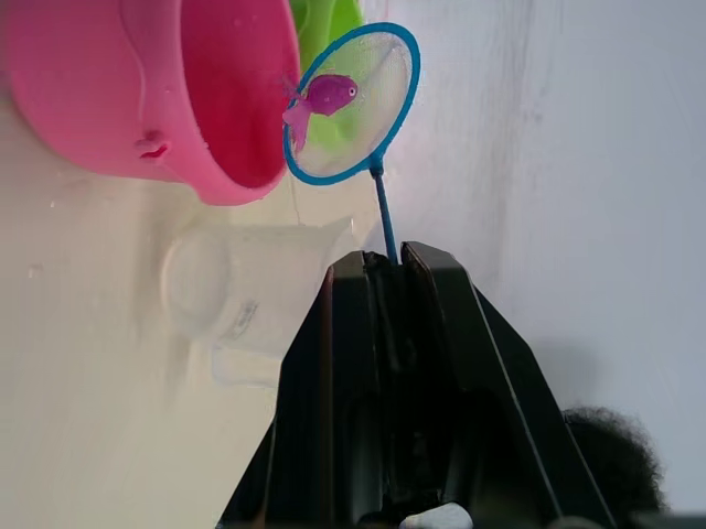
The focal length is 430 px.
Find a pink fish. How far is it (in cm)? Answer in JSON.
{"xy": [332, 90], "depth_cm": 17.8}
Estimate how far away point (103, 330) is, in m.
0.24
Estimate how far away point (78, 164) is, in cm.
20.1
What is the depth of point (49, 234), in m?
0.20
